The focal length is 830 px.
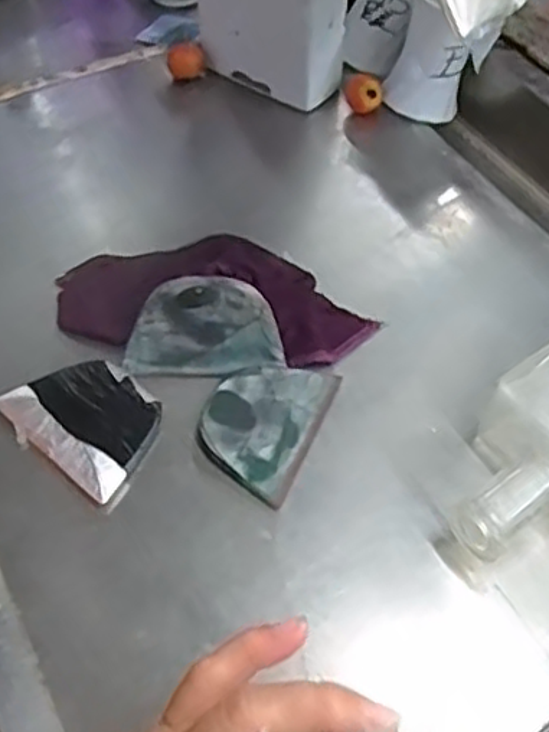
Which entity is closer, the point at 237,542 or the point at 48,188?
the point at 237,542

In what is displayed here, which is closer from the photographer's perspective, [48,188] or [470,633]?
[470,633]

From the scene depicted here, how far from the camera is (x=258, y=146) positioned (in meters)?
0.60

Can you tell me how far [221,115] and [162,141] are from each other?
51mm

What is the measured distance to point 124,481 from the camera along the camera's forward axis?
416 millimetres

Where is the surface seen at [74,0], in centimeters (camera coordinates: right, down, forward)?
(-17.4, -31.7, 70.7)

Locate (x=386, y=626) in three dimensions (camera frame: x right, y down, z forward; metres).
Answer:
(0.051, 0.117, 0.378)

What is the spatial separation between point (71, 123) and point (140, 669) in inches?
16.08

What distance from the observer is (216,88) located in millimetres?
632

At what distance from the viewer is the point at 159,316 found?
45.8cm

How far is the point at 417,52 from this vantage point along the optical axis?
0.58 metres

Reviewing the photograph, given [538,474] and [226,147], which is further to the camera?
[226,147]

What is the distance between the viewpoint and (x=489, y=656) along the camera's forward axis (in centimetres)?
37.3

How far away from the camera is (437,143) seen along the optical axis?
23.43 inches

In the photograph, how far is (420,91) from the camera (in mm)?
591

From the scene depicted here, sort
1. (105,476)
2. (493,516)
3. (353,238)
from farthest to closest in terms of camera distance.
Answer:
(353,238), (105,476), (493,516)

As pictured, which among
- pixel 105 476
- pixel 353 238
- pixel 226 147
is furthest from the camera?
pixel 226 147

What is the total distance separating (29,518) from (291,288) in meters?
0.19

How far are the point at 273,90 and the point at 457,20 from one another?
221 mm

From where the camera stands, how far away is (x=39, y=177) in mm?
571

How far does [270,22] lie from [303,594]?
387mm

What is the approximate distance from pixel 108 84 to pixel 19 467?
0.34 metres

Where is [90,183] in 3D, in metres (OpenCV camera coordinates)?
(-0.129, -0.128, 0.576)
